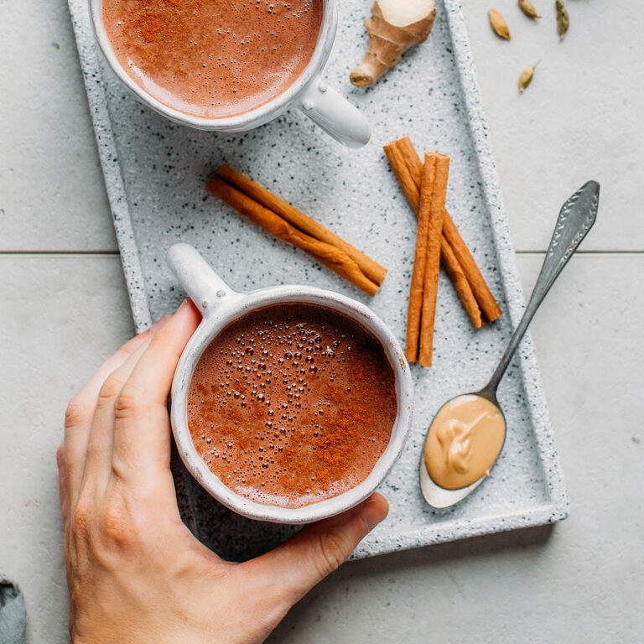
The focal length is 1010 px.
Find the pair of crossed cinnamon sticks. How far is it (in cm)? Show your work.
Position in the image: (434, 251)
Edges: (407, 137), (431, 363)
Size in pixels = sqrt((431 - 407)^2 + (363 - 137)^2) = 227 px
Real size: about 9.0 cm
Distance from the camera = focal length * real size / size in pixels = 1010 * 9.0 / 227 = 40.0 cm
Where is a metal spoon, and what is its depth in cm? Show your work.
Position in the image: (548, 274)
Edges: (433, 506), (594, 181)
Size in pixels = sqrt((594 - 433)^2 + (506 - 181)^2) = 363 px
Real size: about 14.6 cm
Distance from the camera = focal length * real size / size in pixels = 1010 * 14.6 / 363 = 40.6 cm
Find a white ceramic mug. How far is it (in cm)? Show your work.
Position in the image: (228, 312)
Edges: (175, 244), (361, 501)
Size in pixels = sqrt((361 - 175)^2 + (501 - 244)^2) = 317 px
Real size: about 10.9 cm
Distance from the camera = focal length * real size / size in pixels = 1010 * 10.9 / 317 = 34.7 cm
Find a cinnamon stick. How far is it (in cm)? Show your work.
Position in the image: (433, 243)
Edges: (425, 366), (435, 153)
Size in pixels = sqrt((435 - 425)^2 + (366 - 153)^2) = 213 px
Real size: about 8.3 cm
Distance from the camera = focal length * real size / size in pixels = 1010 * 8.3 / 213 = 39.4 cm
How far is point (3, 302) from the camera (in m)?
0.409
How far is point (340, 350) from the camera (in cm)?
35.6
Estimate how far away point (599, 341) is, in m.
0.424
